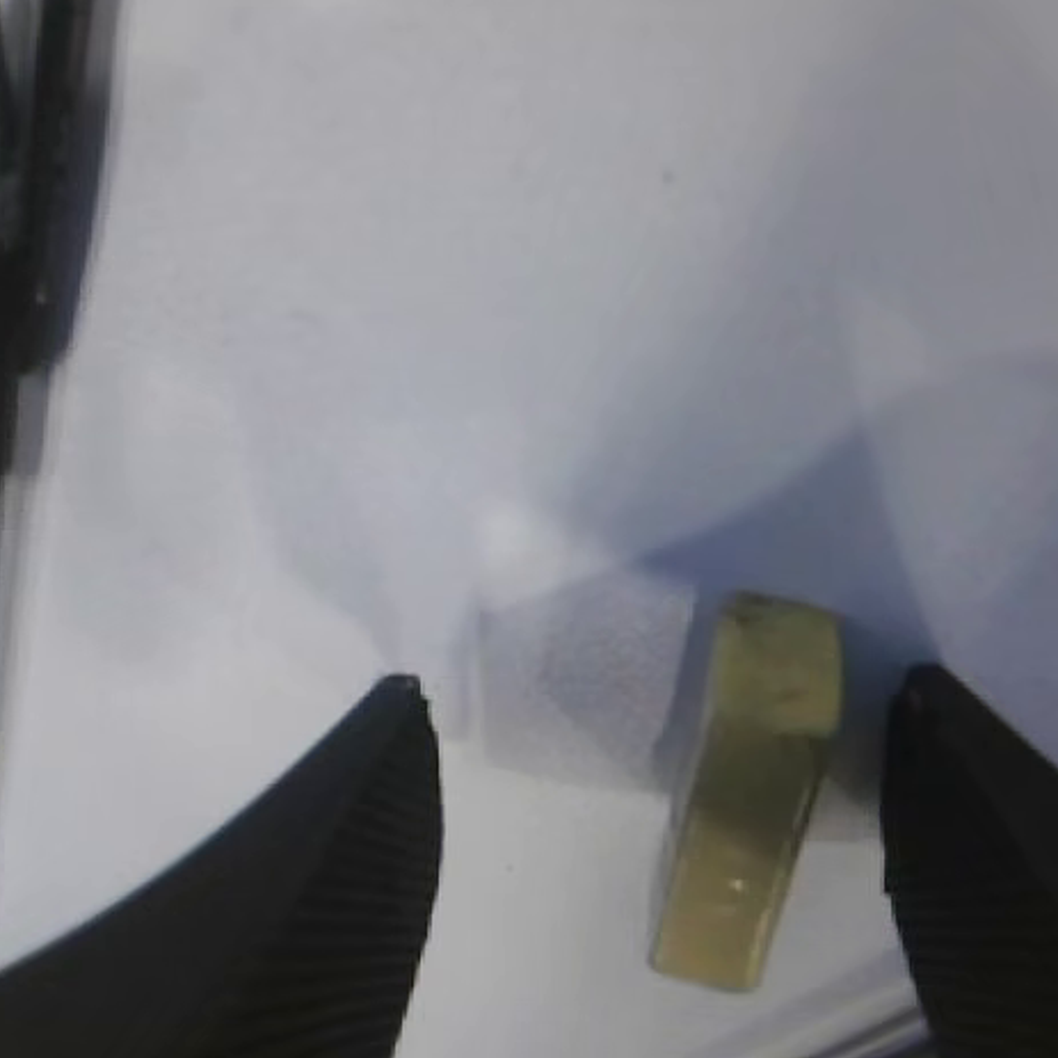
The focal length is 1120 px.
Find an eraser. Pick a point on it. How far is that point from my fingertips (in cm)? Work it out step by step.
Where the fingertips would meet: pixel (656, 704), depth ≈ 12.1 cm
Eraser: pixel (748, 789), depth ≈ 10.2 cm
Ahead = object depth - fingertip depth = 10.2 - 12.1 = -1.9 cm
Right of the fingertips ≈ 0.9 cm
Down from the fingertips ≈ 0.4 cm
Straight-line distance = √(ahead² + right² + down²) = √((-1.9)² + 0.9² + 0.4²) = 2.1 cm
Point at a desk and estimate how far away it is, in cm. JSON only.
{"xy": [615, 241], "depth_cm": 10.6}
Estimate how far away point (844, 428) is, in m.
0.110
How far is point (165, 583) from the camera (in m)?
0.132
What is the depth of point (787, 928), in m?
0.135
